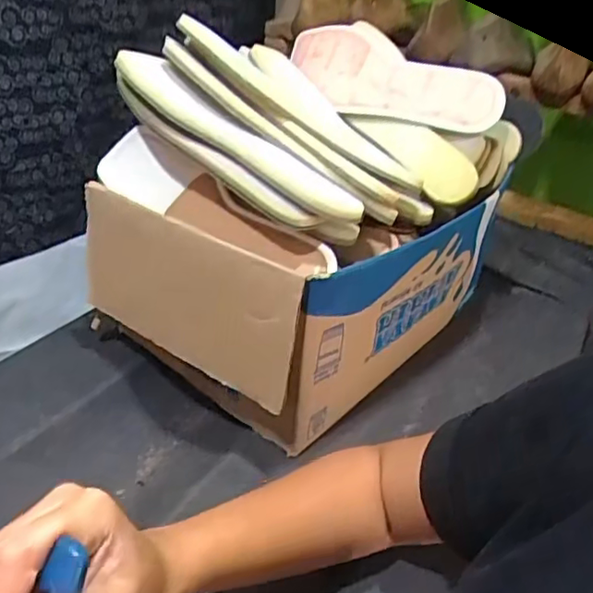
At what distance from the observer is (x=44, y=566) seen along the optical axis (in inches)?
9.34

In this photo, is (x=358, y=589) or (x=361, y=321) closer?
(x=358, y=589)

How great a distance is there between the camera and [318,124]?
2.078 feet

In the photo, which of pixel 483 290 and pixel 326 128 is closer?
pixel 326 128

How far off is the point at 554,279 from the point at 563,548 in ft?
1.926

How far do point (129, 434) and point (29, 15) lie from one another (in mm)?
471

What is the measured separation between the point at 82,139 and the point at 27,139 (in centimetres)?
7.3

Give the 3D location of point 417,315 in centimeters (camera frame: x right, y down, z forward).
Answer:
(11.0, 1.7, 56.9)

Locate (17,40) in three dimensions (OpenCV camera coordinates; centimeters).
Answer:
(-30.5, -28.0, 68.3)

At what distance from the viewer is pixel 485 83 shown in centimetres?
58.4

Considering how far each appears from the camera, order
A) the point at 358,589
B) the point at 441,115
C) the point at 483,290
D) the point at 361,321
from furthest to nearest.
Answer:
the point at 483,290
the point at 441,115
the point at 361,321
the point at 358,589

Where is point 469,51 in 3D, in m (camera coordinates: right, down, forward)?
(0.204, -0.288, 0.736)

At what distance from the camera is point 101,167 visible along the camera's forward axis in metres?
0.539

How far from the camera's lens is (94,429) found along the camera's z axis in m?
0.536

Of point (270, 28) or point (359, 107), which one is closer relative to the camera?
point (359, 107)

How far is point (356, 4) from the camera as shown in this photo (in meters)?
0.740

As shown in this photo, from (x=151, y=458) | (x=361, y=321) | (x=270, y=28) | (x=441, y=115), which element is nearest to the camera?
(x=361, y=321)

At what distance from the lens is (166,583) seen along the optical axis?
0.294 m

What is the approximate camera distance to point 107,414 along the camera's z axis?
0.549m

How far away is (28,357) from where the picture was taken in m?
0.583

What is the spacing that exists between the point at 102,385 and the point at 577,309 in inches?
21.22

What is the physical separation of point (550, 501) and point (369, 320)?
0.819 ft

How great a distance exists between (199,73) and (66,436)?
319 millimetres
